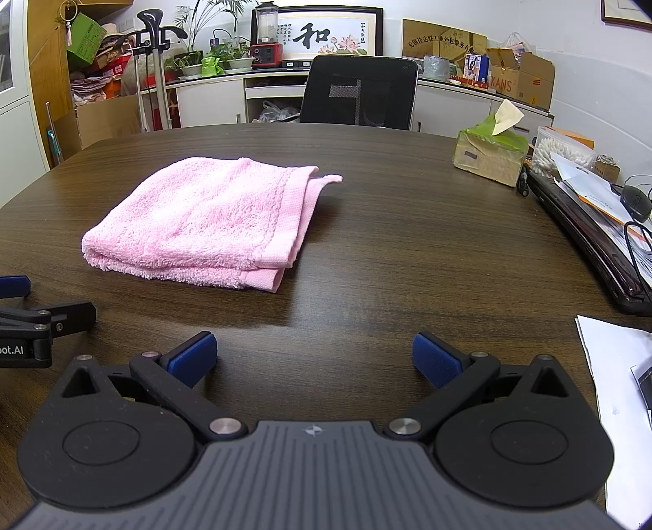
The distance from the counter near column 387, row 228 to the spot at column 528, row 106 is 1518 mm.
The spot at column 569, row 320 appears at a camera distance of 155 mm.
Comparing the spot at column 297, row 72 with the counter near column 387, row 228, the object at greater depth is the spot at column 297, row 72.
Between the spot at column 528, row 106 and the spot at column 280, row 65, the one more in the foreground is the spot at column 528, row 106.
